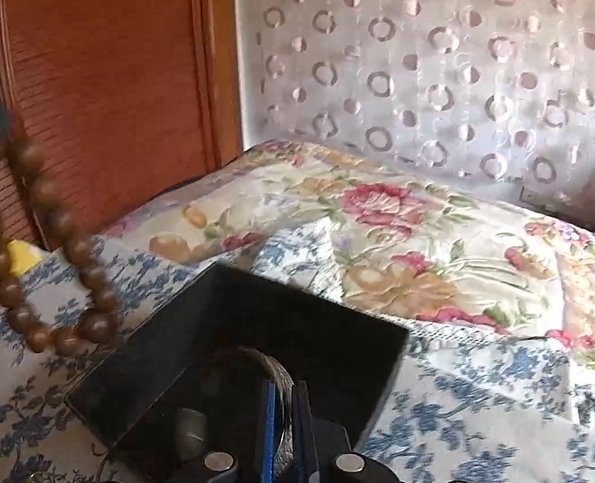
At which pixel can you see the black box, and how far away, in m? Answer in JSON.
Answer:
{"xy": [342, 343], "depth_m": 0.185}

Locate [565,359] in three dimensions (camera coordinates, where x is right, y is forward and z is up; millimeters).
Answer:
(433, 425, -163)

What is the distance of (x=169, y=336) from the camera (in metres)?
0.19

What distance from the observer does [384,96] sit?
5.944ft

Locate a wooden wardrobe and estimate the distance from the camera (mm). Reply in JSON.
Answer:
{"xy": [82, 60], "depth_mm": 738}

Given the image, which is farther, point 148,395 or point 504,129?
point 504,129

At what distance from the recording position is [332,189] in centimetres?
115.4

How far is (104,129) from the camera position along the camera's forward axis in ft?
2.88

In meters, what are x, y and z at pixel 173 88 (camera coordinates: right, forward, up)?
(-0.403, 1.072, 0.532)

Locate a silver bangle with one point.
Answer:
[270,369]

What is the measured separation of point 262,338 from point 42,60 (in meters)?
0.91

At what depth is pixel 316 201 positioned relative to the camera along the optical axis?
107.8cm

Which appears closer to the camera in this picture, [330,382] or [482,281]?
[330,382]

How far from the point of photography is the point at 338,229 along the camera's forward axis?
925mm

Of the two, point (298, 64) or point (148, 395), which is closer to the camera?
point (148, 395)

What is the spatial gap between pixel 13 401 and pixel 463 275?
2.752 feet

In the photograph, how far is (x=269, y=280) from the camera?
20.1cm

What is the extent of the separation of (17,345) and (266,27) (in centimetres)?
217.4

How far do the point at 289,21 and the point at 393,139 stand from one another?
92.8 centimetres

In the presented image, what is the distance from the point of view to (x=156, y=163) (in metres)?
1.10

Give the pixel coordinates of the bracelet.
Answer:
[39,256]
